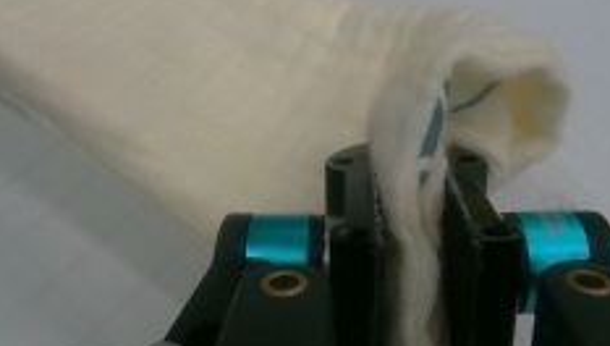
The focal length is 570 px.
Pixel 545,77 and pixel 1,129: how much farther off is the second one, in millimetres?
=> 69 millimetres
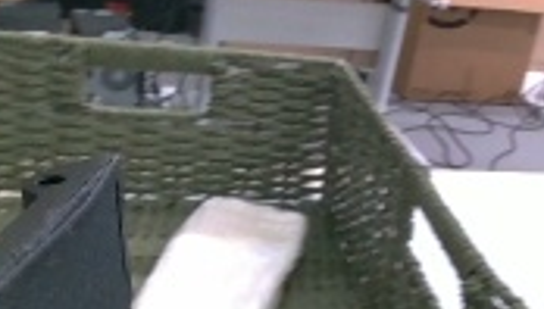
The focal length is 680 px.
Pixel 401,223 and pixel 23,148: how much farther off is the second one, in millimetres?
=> 98 millimetres
